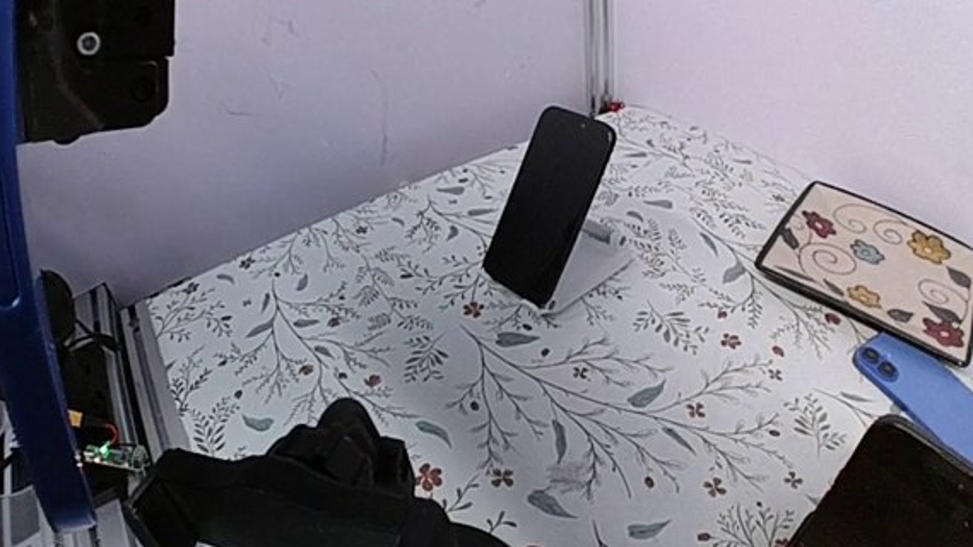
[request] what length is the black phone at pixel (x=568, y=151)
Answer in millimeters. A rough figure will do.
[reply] 145
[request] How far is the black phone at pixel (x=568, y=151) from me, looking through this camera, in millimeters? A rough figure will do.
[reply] 413
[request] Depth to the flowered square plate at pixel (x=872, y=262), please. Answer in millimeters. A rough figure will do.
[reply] 440
